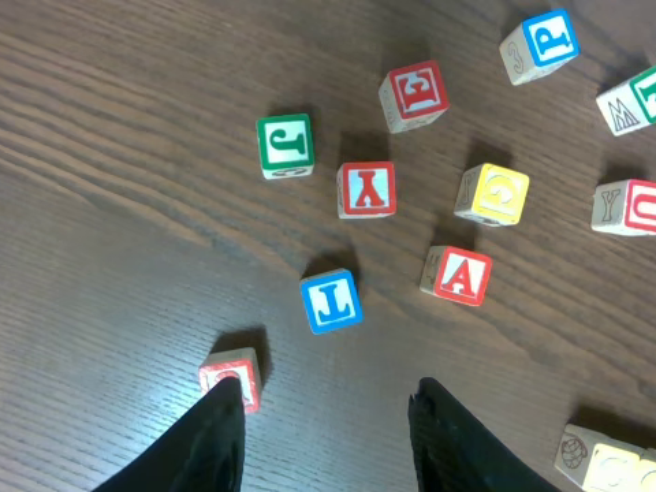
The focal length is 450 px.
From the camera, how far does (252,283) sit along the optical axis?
27.9 cm

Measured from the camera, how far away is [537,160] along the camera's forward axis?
0.295 metres

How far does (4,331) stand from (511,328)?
1.046ft

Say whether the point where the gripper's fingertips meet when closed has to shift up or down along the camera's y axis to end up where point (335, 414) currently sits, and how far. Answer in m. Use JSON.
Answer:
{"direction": "down", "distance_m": 0.074}

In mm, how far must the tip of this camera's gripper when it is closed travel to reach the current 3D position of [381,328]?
195

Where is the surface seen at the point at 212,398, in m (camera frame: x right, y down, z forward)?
(-0.021, 0.028, 0.082)

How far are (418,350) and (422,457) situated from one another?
0.716 feet

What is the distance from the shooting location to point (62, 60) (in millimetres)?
270

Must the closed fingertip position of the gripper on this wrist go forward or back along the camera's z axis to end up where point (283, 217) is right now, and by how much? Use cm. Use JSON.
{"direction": "forward", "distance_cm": 18.6}

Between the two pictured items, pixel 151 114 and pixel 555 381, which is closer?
pixel 151 114

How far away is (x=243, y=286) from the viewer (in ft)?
0.913

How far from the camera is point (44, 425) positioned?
267 millimetres

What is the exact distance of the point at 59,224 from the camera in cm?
26.9

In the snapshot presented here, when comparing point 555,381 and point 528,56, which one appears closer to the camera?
point 528,56

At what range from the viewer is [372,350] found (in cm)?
28.5

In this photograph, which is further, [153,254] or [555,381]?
[555,381]

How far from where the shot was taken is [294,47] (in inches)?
11.12

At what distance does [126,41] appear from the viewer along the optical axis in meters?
0.273

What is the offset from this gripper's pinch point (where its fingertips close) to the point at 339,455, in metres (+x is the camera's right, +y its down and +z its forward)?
(0.009, 0.100, 0.188)

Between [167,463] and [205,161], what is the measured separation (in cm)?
23.7

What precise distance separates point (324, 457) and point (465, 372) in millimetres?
106

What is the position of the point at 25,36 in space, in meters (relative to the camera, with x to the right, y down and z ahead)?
(-0.186, -0.129, 0.268)

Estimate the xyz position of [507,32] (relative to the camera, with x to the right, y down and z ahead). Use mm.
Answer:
(120, -142, 294)

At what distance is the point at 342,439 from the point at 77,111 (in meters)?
0.264

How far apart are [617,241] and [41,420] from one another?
38.8cm
